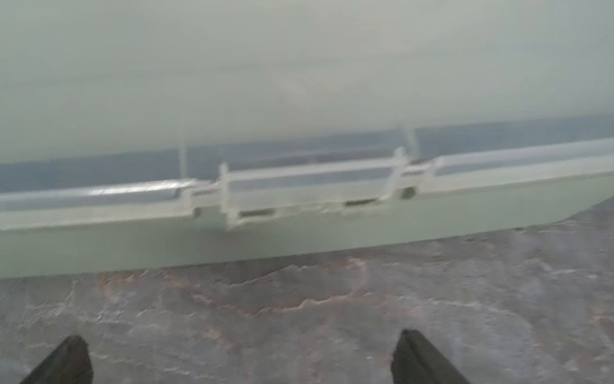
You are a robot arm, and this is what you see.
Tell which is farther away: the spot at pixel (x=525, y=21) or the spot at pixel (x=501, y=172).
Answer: The spot at pixel (x=501, y=172).
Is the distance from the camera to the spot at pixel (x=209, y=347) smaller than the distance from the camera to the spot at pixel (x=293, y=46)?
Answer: No.
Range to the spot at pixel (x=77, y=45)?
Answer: 0.098 m.
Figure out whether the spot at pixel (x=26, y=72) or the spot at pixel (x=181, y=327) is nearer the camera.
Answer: The spot at pixel (x=26, y=72).
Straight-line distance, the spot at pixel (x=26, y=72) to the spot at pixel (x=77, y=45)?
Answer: 0.021 m.
